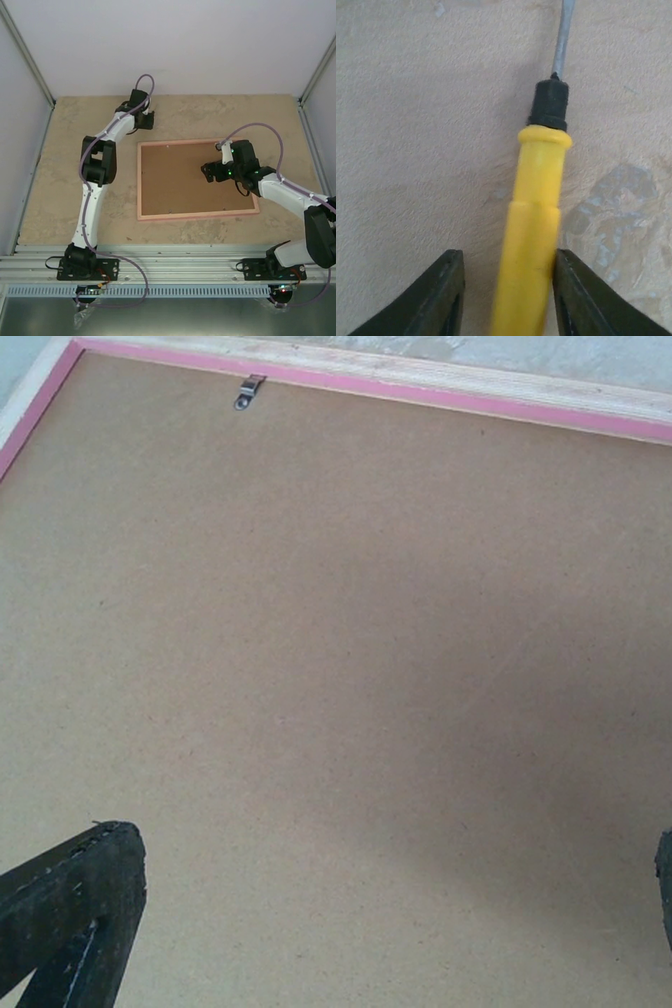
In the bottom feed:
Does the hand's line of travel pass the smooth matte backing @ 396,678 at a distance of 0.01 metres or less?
No.
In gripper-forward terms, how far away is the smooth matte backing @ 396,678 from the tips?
104 millimetres.
